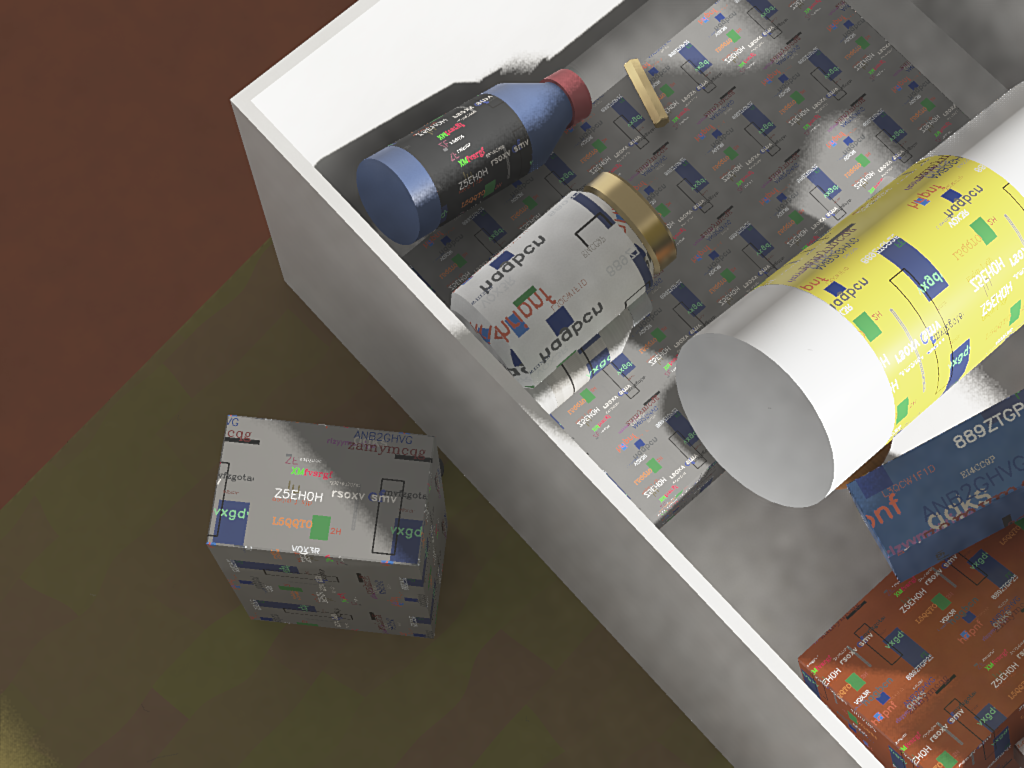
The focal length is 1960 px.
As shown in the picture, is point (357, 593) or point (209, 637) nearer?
point (357, 593)

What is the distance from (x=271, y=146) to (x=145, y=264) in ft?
3.99

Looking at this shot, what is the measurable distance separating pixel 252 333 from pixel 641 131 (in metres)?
0.25

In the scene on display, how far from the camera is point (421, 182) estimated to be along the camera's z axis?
99.2 cm

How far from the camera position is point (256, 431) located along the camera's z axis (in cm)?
92.1

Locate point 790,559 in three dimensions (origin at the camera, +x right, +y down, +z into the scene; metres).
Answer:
(0.150, 0.095, 1.060)

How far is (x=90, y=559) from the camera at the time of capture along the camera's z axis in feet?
3.50

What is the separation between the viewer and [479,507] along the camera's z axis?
1.07 m

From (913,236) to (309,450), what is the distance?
29.3cm

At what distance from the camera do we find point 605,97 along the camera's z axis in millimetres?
1087

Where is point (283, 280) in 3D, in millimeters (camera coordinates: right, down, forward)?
(-130, -59, 1119)

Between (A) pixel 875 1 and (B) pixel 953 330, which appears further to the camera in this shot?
(A) pixel 875 1

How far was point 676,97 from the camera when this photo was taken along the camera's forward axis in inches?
42.83

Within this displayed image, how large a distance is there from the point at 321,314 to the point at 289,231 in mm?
96

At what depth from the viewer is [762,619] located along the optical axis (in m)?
1.05

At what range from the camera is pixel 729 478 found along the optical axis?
1075 mm
